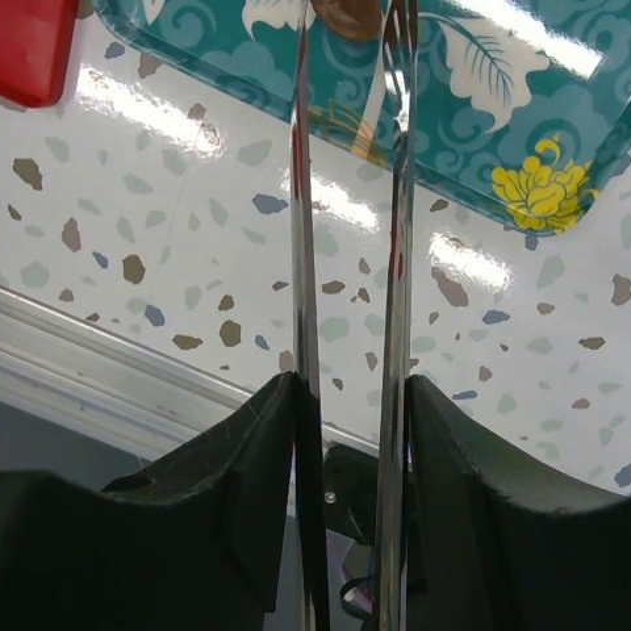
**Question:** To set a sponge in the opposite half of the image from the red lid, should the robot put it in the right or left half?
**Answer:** right

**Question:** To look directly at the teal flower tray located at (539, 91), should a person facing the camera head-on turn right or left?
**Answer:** left

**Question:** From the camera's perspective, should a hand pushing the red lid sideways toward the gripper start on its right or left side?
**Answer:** left

